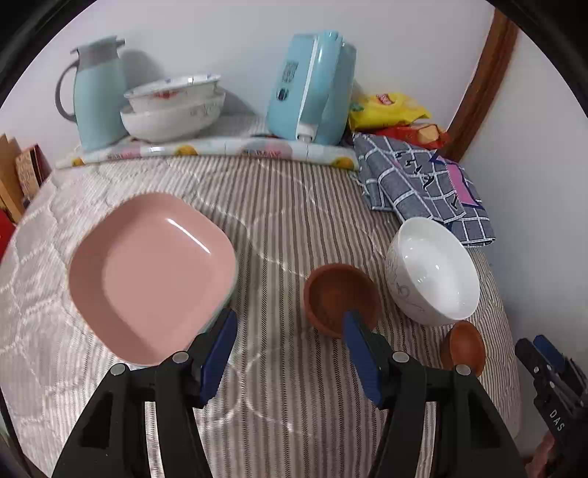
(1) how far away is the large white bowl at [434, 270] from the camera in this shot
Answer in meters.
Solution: around 0.232m
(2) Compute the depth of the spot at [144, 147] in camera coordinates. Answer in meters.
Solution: around 0.276m
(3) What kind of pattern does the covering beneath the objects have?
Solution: The covering has a pattern of thin, wavy stripes.
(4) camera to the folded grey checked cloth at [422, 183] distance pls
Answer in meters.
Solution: around 0.303m
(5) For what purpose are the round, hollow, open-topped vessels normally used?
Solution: Holding or serving food
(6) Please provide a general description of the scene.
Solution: Several dishes, including a large pink one, a white bowl and small brown bowls, are set out on a striped cloth. Behind them are light blue vessels, stacked white bowls, a folded checked cloth and a yellow packet, against a pale wall. Black and blue robotic gripper parts extend into the view from the lower edge and the right side.
